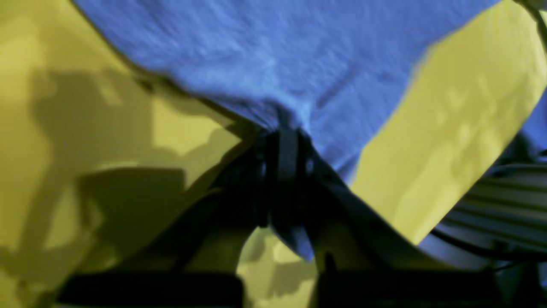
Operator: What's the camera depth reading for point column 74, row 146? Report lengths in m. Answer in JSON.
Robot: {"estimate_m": 0.099}
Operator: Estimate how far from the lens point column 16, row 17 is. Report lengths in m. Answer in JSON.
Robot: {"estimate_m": 0.088}
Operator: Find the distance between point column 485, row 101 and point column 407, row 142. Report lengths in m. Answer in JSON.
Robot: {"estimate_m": 0.114}
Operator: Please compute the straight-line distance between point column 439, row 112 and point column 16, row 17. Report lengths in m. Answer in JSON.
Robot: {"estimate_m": 0.267}
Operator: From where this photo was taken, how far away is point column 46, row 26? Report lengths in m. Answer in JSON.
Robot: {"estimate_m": 0.092}
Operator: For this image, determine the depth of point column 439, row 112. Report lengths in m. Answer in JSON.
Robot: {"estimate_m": 0.199}
